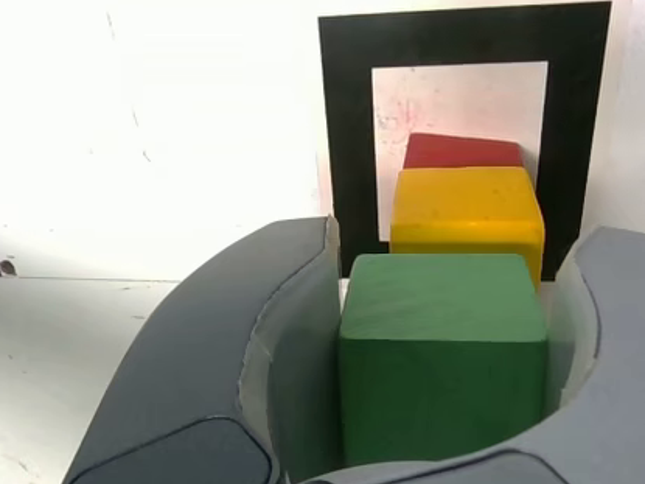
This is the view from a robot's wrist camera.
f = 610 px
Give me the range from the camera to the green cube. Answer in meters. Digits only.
0.11

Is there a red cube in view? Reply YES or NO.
YES

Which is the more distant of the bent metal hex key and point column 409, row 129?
Not in the image

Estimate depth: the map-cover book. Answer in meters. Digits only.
Not in frame

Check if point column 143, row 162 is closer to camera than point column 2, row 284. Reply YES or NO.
YES

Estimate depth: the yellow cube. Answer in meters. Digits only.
0.16

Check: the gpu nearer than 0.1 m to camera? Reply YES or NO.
Gpu not visible

